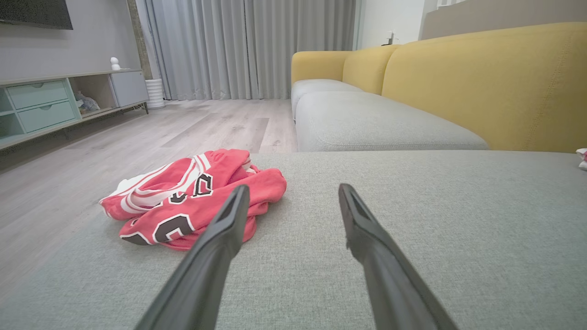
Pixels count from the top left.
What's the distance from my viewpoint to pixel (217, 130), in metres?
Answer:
1.99 m
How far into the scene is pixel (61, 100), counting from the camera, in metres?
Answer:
1.57 m
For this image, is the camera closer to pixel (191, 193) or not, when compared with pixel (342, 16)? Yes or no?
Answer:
yes
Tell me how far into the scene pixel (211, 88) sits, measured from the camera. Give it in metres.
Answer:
3.57 m
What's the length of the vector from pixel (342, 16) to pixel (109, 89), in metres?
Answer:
3.11 m
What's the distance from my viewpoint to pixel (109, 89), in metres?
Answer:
2.09 m
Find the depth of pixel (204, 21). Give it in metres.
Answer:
3.15 m
